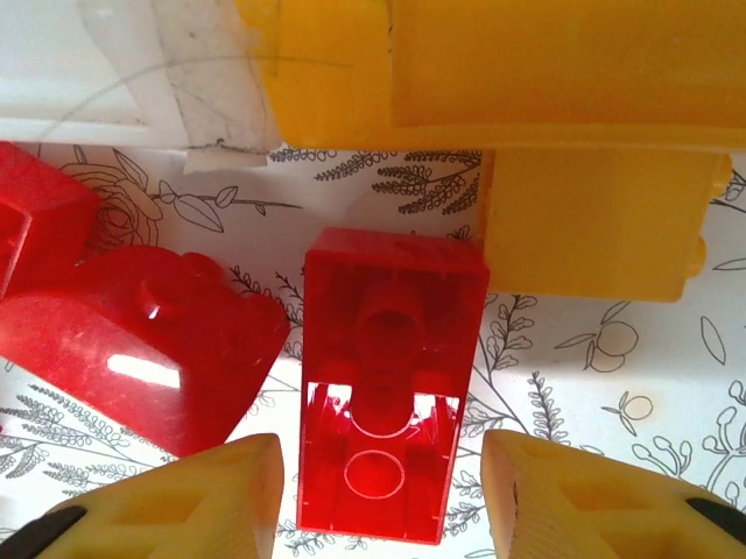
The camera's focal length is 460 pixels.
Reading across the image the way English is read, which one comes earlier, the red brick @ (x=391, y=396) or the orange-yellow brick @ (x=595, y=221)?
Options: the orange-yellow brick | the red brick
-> the red brick
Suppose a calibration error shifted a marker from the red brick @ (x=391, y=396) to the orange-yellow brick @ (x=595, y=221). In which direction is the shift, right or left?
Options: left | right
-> right
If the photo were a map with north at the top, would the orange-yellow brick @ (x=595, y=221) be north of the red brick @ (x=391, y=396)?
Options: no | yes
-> yes
